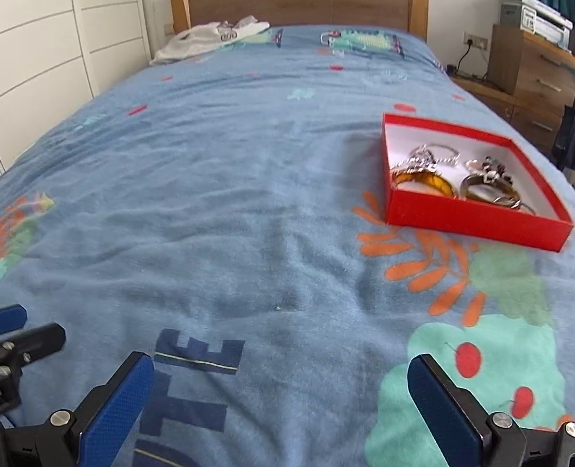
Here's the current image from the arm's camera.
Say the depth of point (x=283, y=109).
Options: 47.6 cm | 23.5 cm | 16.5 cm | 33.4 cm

47.6 cm

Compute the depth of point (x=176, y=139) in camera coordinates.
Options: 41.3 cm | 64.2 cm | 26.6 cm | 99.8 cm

41.3 cm

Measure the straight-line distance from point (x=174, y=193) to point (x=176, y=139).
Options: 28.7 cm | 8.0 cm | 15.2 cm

15.2 cm

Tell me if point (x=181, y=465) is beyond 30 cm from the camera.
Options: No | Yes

No

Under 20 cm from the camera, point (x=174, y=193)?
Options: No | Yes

No

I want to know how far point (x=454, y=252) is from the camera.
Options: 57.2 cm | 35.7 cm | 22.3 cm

22.3 cm

